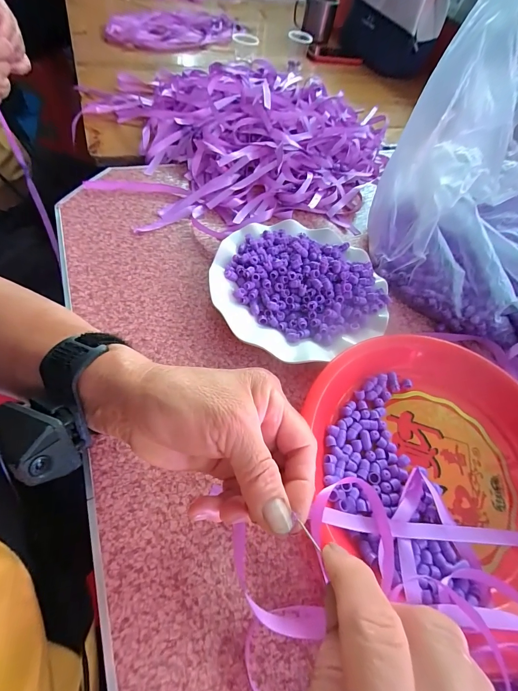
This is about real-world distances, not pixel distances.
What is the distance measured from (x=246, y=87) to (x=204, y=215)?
10.32 inches

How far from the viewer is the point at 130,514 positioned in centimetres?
22.1

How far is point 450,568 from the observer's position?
0.221 m

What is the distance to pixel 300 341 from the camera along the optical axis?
30.0 centimetres

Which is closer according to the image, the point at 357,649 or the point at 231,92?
the point at 357,649

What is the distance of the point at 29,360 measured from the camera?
206 mm

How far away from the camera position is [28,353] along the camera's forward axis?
0.207m

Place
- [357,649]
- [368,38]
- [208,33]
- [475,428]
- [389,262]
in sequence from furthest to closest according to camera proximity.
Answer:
[368,38]
[208,33]
[389,262]
[475,428]
[357,649]

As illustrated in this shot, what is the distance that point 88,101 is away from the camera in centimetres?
50.0

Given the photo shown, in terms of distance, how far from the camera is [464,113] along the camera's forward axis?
28.9 centimetres

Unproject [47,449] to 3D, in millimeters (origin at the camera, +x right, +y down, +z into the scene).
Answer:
(-114, 56, 169)

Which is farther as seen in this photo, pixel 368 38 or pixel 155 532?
pixel 368 38

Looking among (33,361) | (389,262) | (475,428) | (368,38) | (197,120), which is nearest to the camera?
(33,361)

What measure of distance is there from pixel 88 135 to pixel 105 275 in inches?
11.12

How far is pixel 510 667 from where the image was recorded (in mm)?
188

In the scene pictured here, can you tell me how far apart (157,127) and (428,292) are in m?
0.439

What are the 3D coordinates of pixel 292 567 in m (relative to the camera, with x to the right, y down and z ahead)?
(0.023, 0.154, 0.218)

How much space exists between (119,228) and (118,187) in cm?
7.5

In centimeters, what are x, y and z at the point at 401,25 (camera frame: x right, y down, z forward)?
(34.1, -76.4, 75.1)

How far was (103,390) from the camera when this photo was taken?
187mm

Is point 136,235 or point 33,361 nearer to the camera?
point 33,361

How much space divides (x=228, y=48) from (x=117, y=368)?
0.846 meters

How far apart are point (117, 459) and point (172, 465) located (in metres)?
0.073
